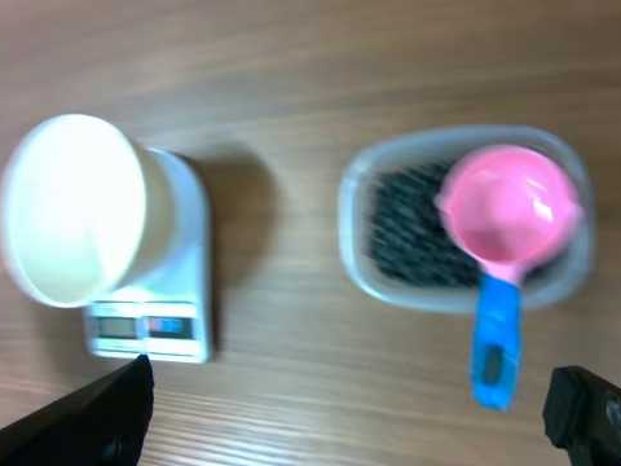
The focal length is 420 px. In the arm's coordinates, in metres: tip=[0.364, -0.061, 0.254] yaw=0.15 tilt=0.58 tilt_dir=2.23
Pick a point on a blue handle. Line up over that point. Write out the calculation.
Blue handle: at (497, 334)
Spot straight below the gripper: (447, 302)
Gap right in the image ≈ 0.033 m
Gap up in the image ≈ -0.018 m
Image right, in the arm's axes = (cos(yaw), sin(yaw)) = (cos(0.15), sin(0.15)) = (0.989, 0.149)
Image up, in the arm's axes = (-sin(yaw), cos(yaw)) = (-0.149, 0.989)
Move = gap right * image right + gap up * image up = 0.033 * (0.989, 0.149) + (-0.018) * (-0.149, 0.989) = (0.035, -0.013) m
Goal = tip + move = (0.364, -0.061) + (0.035, -0.013) = (0.399, -0.074) m
Length of the move = sqrt(0.035^2 + (-0.013)^2) = 0.037 m
Lined up to begin with (within 0.02 m)? 0.037 >= 0.02, so no
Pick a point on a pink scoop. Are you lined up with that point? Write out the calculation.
Pink scoop: at (511, 211)
Spot straight below the gripper: (447, 302)
Gap right in the image ≈ 0.042 m
Gap up in the image ≈ 0.060 m
Image right, in the arm's axes = (cos(yaw), sin(yaw)) = (cos(0.15), sin(0.15)) = (0.989, 0.149)
Image up, in the arm's axes = (-sin(yaw), cos(yaw)) = (-0.149, 0.989)
Move = gap right * image right + gap up * image up = 0.042 * (0.989, 0.149) + 0.060 * (-0.149, 0.989) = (0.033, 0.066) m
Goal = tip + move = (0.364, -0.061) + (0.033, 0.066) = (0.397, 0.005) m
Length of the move = sqrt(0.033^2 + 0.066^2) = 0.074 m
Lined up (within 0.02 m)? 0.074 >= 0.02, so no
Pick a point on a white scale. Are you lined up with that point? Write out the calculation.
White scale: at (149, 319)
Spot straight below the gripper: (447, 302)
Gap right in the image ≈ -0.306 m
Gap up in the image ≈ -0.033 m
Image right, in the arm's axes = (cos(yaw), sin(yaw)) = (cos(0.15), sin(0.15)) = (0.989, 0.149)
Image up, in the arm's axes = (-sin(yaw), cos(yaw)) = (-0.149, 0.989)
Move = gap right * image right + gap up * image up = -0.306 * (0.989, 0.149) + (-0.033) * (-0.149, 0.989) = (-0.298, -0.078) m
Goal = tip + move = (0.364, -0.061) + (-0.298, -0.078) = (0.066, -0.139) m
Length of the move = sqrt((-0.298)^2 + (-0.078)^2) = 0.308 m
Lined up (within 0.02 m)? 0.308 >= 0.02, so no
